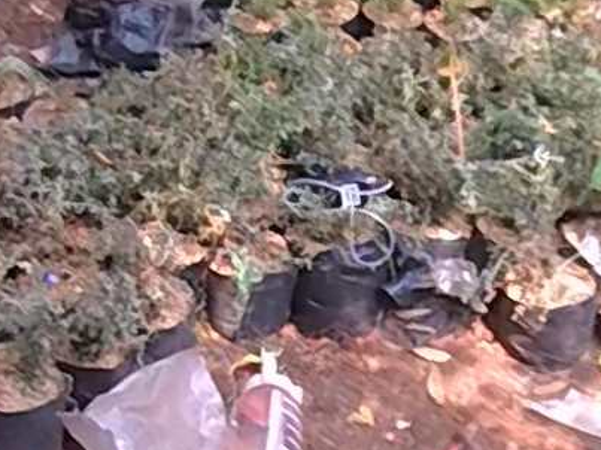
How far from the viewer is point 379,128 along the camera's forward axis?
1.719 m

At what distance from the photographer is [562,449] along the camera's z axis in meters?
1.437

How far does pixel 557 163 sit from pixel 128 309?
0.775 metres

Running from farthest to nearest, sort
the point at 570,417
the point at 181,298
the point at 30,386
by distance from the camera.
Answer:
the point at 570,417, the point at 181,298, the point at 30,386

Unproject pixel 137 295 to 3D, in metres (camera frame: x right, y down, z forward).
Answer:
(-0.245, 0.106, 1.307)

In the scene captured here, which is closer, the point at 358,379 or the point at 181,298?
the point at 181,298

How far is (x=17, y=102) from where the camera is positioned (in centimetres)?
175.8

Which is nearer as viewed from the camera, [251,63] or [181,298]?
[181,298]

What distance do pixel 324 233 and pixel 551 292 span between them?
14.70 inches

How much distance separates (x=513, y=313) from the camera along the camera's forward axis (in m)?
1.469

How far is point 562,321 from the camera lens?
4.865 feet

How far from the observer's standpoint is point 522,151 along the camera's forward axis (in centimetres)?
156.0

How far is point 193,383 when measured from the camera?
136.1cm

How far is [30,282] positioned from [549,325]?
830mm

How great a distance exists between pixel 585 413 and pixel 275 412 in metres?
0.531

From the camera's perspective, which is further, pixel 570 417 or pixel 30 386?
pixel 570 417

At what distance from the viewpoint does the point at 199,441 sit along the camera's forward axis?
51.65 inches

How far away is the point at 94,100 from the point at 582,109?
88.5 cm

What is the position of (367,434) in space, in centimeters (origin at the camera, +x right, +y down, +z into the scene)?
(10.3, 33.6, 144.0)

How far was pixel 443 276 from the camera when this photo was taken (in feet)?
5.168

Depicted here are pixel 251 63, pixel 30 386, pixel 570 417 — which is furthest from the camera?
pixel 251 63

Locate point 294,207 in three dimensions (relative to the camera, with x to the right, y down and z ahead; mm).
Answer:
(-14, -29, 1523)

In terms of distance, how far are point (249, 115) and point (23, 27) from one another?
1.024m
